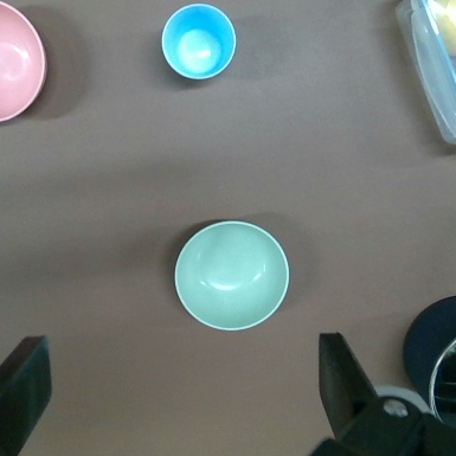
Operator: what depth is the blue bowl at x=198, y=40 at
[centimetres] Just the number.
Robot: 54.0
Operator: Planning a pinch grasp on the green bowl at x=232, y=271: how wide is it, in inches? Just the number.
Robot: 5.4
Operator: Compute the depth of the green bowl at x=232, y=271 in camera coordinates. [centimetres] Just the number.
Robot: 58.7
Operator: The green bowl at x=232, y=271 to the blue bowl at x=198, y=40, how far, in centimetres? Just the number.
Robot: 28.9
